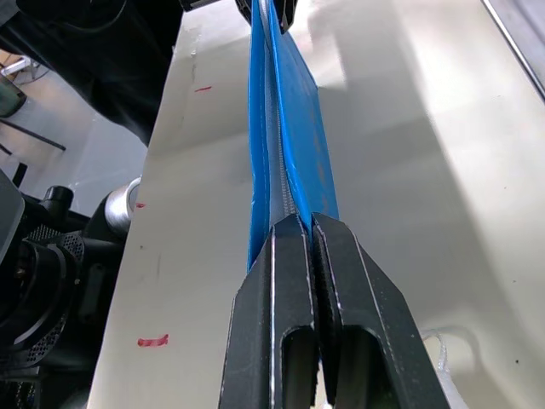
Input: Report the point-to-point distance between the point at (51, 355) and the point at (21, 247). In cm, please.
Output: about 10.0 centimeters
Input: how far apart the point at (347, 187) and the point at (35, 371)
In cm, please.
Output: about 30.8 centimeters
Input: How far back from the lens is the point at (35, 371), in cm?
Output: about 28.6 centimeters
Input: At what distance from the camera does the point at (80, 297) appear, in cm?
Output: about 31.4 centimeters
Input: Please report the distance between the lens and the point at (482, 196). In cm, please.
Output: about 15.1 centimeters
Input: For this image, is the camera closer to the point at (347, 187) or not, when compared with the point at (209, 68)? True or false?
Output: true
